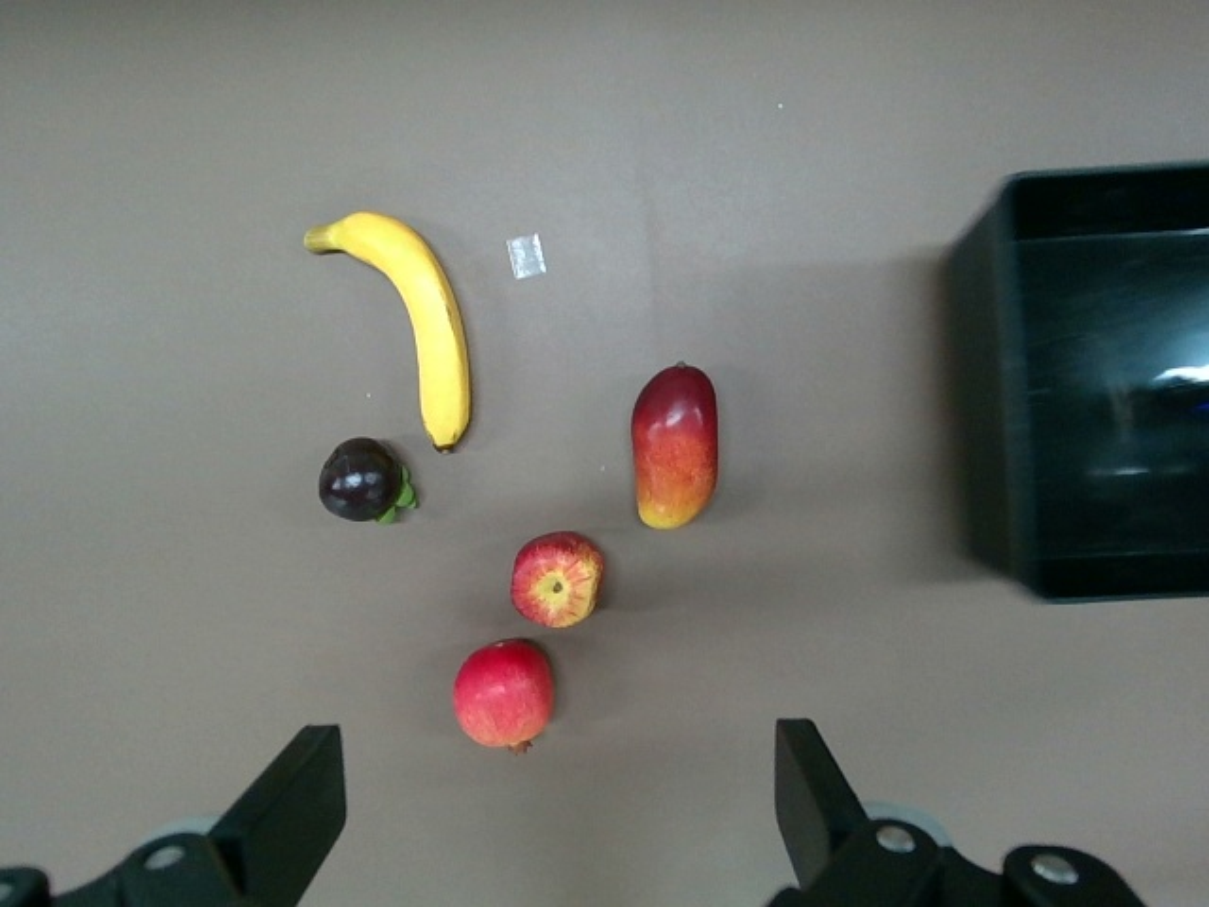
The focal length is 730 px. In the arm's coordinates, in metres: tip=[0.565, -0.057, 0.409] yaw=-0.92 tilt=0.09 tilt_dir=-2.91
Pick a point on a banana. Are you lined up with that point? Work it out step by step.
Banana: at (433, 322)
Where the gripper would land: (616, 453)
Offset right in the picture ≈ -0.128 m
Offset up in the picture ≈ 0.103 m
Picture right, in the arm's axes = (cos(yaw), sin(yaw)) = (cos(-0.92), sin(-0.92)) = (0.606, -0.796)
Picture up, in the arm's axes = (-sin(yaw), cos(yaw)) = (0.796, 0.606)
Move = offset right × picture right + offset up × picture up = -0.128 × (0.606, -0.796) + 0.103 × (0.796, 0.606) = (0.004, 0.164) m
Target = tip + move = (0.565, -0.057) + (0.004, 0.164) = (0.569, 0.107) m
Distance to move = √(0.004² + 0.164²) = 0.164 m
Lined up (within 0.02 m)? 0.164 ≥ 0.02, so no
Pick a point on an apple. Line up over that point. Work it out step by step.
Apple: at (558, 579)
Where the gripper would land: (616, 453)
Offset right in the picture ≈ -0.042 m
Offset up in the picture ≈ -0.083 m
Picture right, in the arm's axes = (cos(yaw), sin(yaw)) = (cos(-0.92), sin(-0.92)) = (0.606, -0.796)
Picture up, in the arm's axes = (-sin(yaw), cos(yaw)) = (0.796, 0.606)
Move = offset right × picture right + offset up × picture up = -0.042 × (0.606, -0.796) + (-0.083) × (0.796, 0.606) = (-0.092, -0.017) m
Target = tip + move = (0.565, -0.057) + (-0.092, -0.017) = (0.473, -0.074) m
Distance to move = √((-0.092)² + (-0.017)²) = 0.094 m
Lined up before moving (within 0.02 m)? 0.094 ≥ 0.02, so no
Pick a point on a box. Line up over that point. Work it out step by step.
Box: at (981, 380)
Where the gripper would land: (616, 453)
Offset right in the picture ≈ 0.256 m
Offset up in the picture ≈ 0.054 m
Picture right, in the arm's axes = (cos(yaw), sin(yaw)) = (cos(-0.92), sin(-0.92)) = (0.606, -0.796)
Picture up, in the arm's axes = (-sin(yaw), cos(yaw)) = (0.796, 0.606)
Move = offset right × picture right + offset up × picture up = 0.256 × (0.606, -0.796) + 0.054 × (0.796, 0.606) = (0.198, -0.171) m
Target = tip + move = (0.565, -0.057) + (0.198, -0.171) = (0.763, -0.228) m
Distance to move = √(0.198² + (-0.171)²) = 0.262 m
Lined up before moving (within 0.02 m)? 0.262 ≥ 0.02, so no
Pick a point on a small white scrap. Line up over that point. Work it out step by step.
Small white scrap: at (526, 256)
Where the gripper would land: (616, 453)
Offset right in the picture ≈ -0.064 m
Offset up in the picture ≈ 0.150 m
Picture right, in the arm's axes = (cos(yaw), sin(yaw)) = (cos(-0.92), sin(-0.92)) = (0.606, -0.796)
Picture up, in the arm's axes = (-sin(yaw), cos(yaw)) = (0.796, 0.606)
Move = offset right × picture right + offset up × picture up = -0.064 × (0.606, -0.796) + 0.150 × (0.796, 0.606) = (0.081, 0.142) m
Target = tip + move = (0.565, -0.057) + (0.081, 0.142) = (0.646, 0.085) m
Distance to move = √(0.081² + 0.142²) = 0.163 m
Lined up before moving (within 0.02 m)? 0.163 ≥ 0.02, so no
